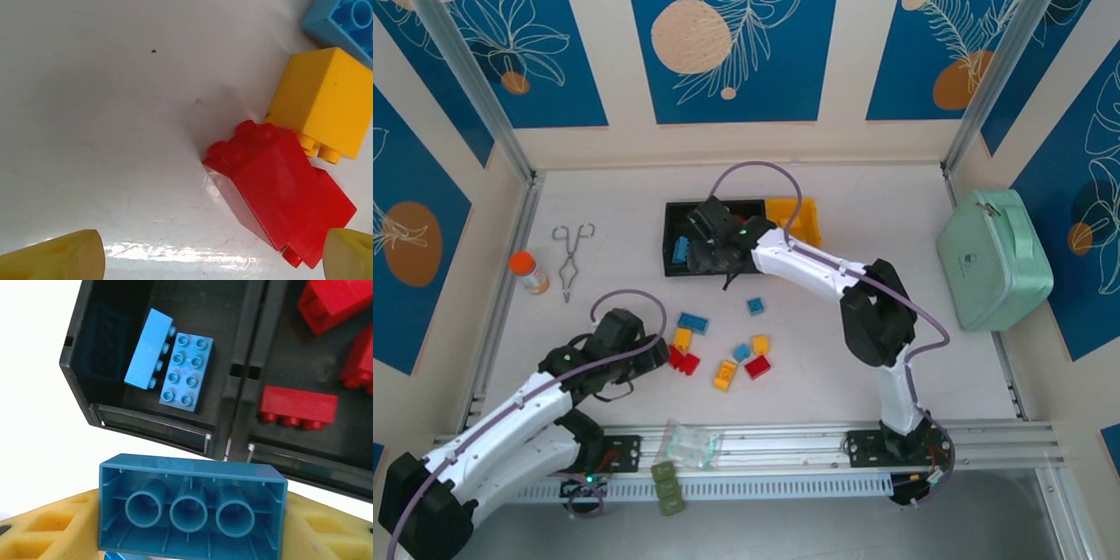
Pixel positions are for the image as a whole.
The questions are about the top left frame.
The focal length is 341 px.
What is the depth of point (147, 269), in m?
0.15
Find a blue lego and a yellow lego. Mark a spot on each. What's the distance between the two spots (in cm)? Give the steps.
Blue lego: at (369, 30), depth ≈ 15.8 cm
Yellow lego: at (326, 99), depth ≈ 13.8 cm
Gap in the image plane ≈ 4.3 cm
Depth gap = 15.8 - 13.8 = 2.0 cm
Straight-line distance = √(gap in the image plane² + depth gap²) = √(4.3² + 2.0²) = 4.7 cm
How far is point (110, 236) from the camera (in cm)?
14.1
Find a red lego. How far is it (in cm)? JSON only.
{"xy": [280, 192], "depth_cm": 13.3}
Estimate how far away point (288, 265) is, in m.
0.18
